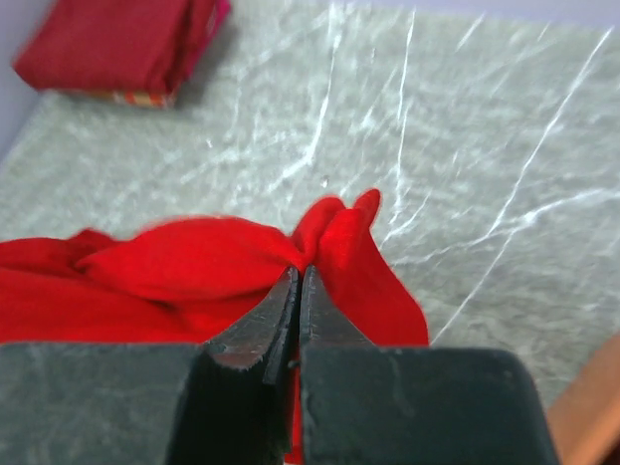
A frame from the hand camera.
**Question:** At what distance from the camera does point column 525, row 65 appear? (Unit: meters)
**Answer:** Approximately 0.475 m

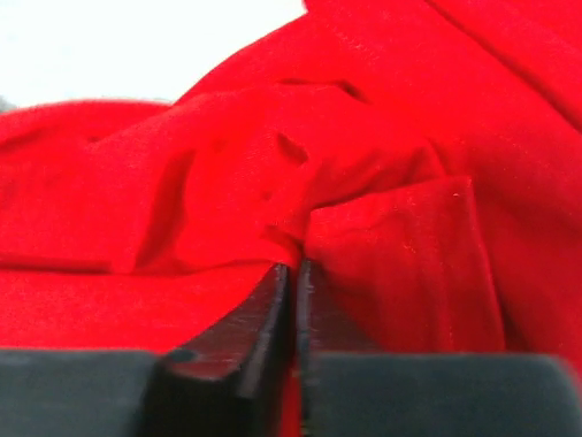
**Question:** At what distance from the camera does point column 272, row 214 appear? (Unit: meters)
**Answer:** Approximately 0.134 m

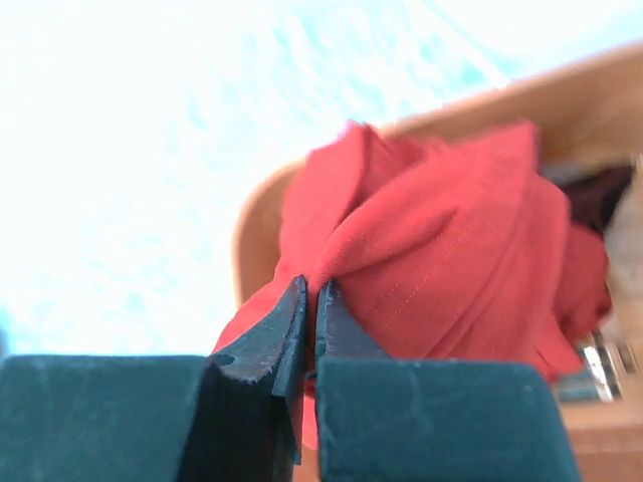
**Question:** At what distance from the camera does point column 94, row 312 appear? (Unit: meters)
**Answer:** Approximately 0.606 m

